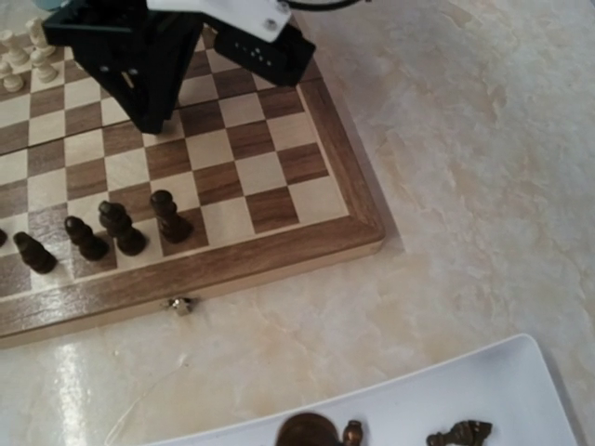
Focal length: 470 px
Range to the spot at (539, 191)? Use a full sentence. Measured from the camera, the spot at (539, 191) is 14.1 inches away.
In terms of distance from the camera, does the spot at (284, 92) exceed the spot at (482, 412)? yes
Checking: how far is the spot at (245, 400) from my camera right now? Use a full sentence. In this image, the depth of the spot at (245, 400) is roughly 11.2 inches.
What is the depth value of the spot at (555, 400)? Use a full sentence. From the look of it, the spot at (555, 400) is 9.9 inches from the camera.
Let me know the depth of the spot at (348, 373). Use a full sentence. Looking through the camera, the spot at (348, 373) is about 11.6 inches away.
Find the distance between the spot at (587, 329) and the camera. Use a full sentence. In camera coordinates, the spot at (587, 329) has a depth of 12.1 inches.
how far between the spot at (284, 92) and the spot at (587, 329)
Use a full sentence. Measured point to point, the spot at (284, 92) and the spot at (587, 329) are 11.4 inches apart.
